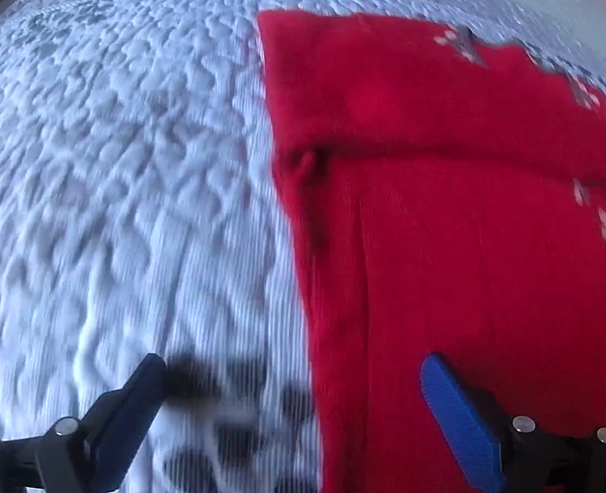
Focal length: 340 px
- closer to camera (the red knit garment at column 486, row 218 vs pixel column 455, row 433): Pixel column 455, row 433.
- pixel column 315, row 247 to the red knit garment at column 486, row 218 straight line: 9.1 cm.
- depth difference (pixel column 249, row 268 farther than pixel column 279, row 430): 3.1 cm.
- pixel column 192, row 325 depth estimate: 12.3 cm.
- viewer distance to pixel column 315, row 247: 13.7 cm.
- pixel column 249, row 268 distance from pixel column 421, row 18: 31.5 cm.
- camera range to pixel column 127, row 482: 8.9 cm.
